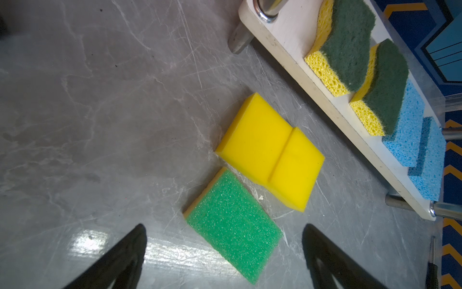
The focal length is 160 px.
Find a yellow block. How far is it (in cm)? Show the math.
Position in the image: (268, 149)
Edges: (254, 182), (295, 127)
Size in the image = sqrt((295 - 254)**2 + (182 - 127)**2) = 69 px
Physical size ~ 9.1 cm
Depth = focal length * physical size / size in the image = 160 * 9.1 / 69 = 21.1 cm
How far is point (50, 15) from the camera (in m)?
0.14
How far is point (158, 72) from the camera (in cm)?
17.9
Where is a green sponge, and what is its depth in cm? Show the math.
Position in the image: (225, 215)
Edges: (215, 249), (259, 204)
Size in the image = sqrt((259 - 215)**2 + (249 - 204)**2) = 63 px
Physical size ~ 6.9 cm
Depth = focal length * physical size / size in the image = 160 * 6.9 / 63 = 17.5 cm
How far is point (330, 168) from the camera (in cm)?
29.2
